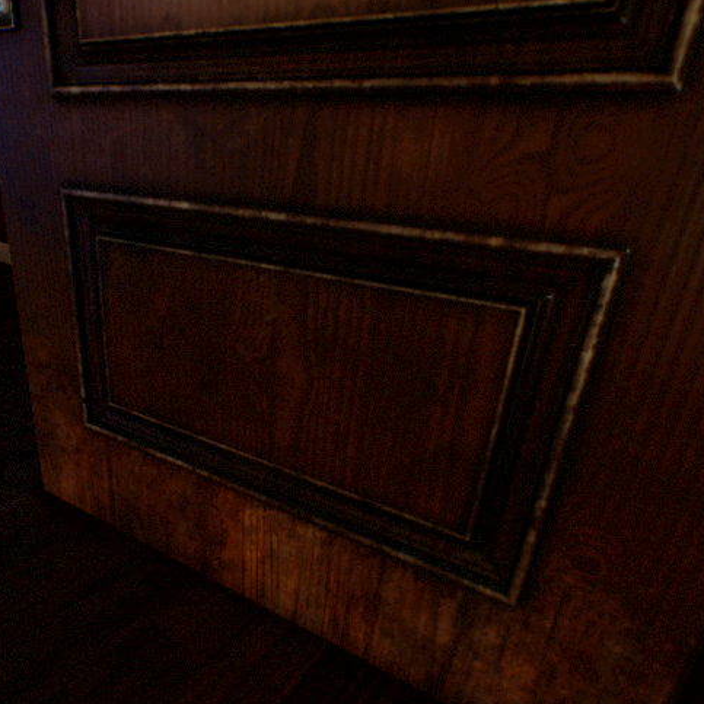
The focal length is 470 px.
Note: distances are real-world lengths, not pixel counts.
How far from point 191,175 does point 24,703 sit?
83 centimetres

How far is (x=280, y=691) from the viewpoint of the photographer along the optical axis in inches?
28.3

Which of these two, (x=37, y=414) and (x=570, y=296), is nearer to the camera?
(x=570, y=296)

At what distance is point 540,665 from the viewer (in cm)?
66

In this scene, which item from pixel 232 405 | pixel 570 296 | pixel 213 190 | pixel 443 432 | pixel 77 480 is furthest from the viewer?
pixel 77 480

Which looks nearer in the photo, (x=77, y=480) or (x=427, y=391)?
(x=427, y=391)

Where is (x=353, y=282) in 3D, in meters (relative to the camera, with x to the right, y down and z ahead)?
(0.00, -0.09, 0.62)

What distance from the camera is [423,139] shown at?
55cm

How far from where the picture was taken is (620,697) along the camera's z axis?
0.63 m

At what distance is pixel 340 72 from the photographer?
574 mm

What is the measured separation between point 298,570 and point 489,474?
400 millimetres

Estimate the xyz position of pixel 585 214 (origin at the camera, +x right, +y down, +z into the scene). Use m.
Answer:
(0.24, -0.14, 0.51)

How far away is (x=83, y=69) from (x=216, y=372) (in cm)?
53

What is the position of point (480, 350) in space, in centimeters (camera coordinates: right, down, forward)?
(15, 0, 58)

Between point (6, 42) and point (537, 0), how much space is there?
0.85 m

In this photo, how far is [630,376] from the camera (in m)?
0.53

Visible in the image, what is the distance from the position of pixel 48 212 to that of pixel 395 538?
2.77 feet

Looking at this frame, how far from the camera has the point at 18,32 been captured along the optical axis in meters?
0.75

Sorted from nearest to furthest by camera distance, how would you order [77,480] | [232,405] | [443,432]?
[443,432] → [232,405] → [77,480]

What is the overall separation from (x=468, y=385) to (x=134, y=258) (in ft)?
1.89

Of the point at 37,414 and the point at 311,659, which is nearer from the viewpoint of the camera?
the point at 311,659

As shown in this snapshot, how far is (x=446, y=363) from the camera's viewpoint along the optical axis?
60 centimetres

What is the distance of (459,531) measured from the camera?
2.14 ft
